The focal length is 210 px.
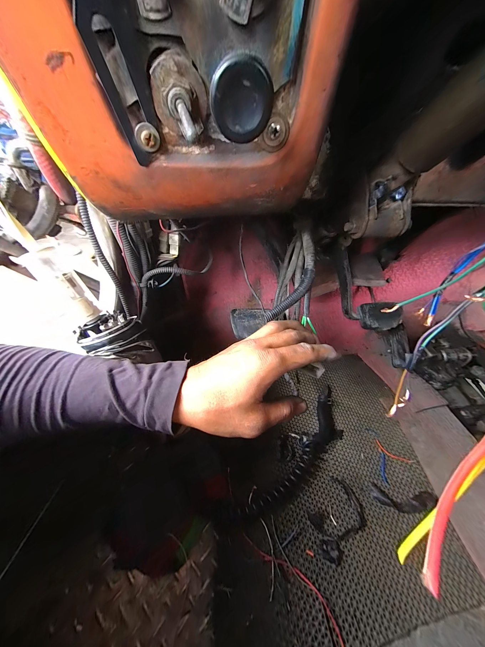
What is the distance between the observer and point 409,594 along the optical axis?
0.880ft

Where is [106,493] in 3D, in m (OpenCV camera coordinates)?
(-0.224, 0.280, 0.339)

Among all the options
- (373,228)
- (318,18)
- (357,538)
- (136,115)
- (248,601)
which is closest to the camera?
(318,18)

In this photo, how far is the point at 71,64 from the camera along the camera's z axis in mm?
92

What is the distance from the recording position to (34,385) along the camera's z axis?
174 millimetres

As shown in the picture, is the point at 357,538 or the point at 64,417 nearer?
the point at 64,417

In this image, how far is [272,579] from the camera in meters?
0.274

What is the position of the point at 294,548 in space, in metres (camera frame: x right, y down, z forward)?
(0.075, 0.323, 0.296)

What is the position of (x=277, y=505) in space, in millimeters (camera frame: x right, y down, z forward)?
(55, 288, 324)

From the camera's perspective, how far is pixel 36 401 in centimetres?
17.0

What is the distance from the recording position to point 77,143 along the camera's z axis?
0.376 feet

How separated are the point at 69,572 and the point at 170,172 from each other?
0.495 metres

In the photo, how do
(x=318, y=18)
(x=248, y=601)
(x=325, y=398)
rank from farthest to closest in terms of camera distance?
(x=325, y=398)
(x=248, y=601)
(x=318, y=18)

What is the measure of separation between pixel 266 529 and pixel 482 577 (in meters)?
0.295

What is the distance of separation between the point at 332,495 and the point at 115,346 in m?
0.406

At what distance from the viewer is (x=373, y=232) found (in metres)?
0.240

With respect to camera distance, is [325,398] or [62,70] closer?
[62,70]

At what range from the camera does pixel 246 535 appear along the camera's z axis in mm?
303

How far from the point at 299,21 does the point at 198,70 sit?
0.048m

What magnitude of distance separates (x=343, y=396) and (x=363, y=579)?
0.270 m

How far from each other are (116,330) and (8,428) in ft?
0.383

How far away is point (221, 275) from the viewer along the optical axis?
562mm

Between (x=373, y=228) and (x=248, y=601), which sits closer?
(x=373, y=228)
